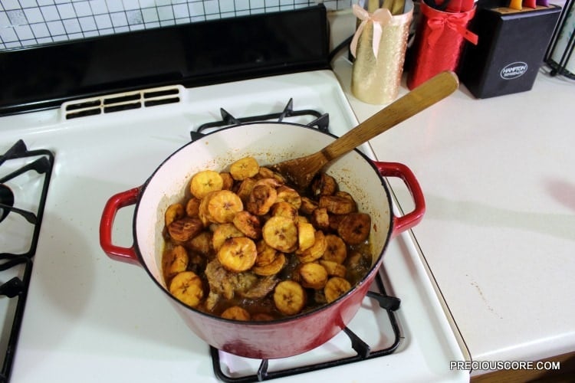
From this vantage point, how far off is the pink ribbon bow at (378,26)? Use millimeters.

about 902mm

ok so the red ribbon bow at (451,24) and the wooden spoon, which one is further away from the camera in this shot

the red ribbon bow

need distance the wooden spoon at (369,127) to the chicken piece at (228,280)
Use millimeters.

about 242mm

